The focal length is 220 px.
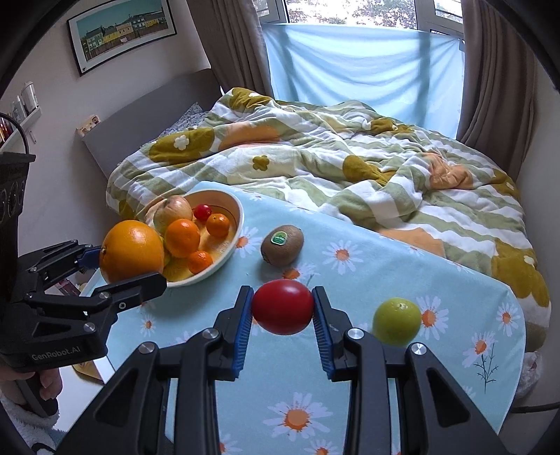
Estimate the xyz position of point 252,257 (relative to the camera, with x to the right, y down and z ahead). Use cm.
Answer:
(-4.2, 2.6, 31.2)

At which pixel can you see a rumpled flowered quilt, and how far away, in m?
[333, 158], 0.681 m

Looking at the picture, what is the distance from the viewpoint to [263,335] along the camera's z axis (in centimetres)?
23.7

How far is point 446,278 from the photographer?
0.231 meters

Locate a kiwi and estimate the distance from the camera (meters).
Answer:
[282, 244], 0.274 meters

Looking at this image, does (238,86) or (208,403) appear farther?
(238,86)

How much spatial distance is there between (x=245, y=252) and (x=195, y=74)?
5.204 feet

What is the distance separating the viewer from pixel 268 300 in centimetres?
10.8

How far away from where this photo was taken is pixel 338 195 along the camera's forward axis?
515mm

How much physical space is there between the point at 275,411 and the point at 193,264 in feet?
0.694

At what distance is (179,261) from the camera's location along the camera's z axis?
1.051ft

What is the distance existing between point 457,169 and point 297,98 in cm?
123.9

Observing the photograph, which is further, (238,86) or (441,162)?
(238,86)

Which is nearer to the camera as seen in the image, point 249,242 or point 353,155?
point 249,242

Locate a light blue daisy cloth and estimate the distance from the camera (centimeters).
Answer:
[368,280], 25.8 centimeters

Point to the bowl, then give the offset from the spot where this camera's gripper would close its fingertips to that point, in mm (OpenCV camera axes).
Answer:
[233, 242], offset (-65, -33, 158)

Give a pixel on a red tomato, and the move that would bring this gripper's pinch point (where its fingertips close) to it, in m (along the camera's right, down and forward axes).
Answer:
(282, 306), offset (0.000, -0.002, -0.024)

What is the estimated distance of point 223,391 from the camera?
0.647 ft

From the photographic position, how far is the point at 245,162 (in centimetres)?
76.2

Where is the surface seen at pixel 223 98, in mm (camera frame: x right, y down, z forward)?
(-322, -787, 985)

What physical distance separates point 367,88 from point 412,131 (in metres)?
0.527

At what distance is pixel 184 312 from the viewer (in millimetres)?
270

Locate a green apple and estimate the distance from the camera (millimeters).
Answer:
[396,320], 176 millimeters
